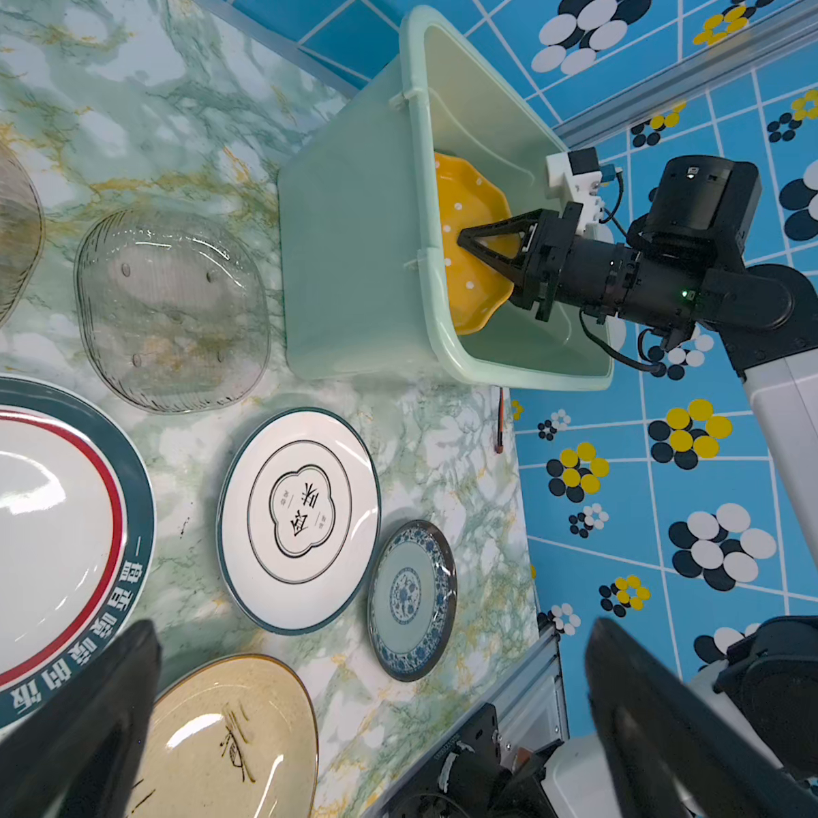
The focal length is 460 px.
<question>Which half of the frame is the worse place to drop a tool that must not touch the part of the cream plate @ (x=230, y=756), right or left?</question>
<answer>left</answer>
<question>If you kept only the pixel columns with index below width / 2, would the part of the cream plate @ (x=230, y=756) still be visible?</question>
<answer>yes</answer>
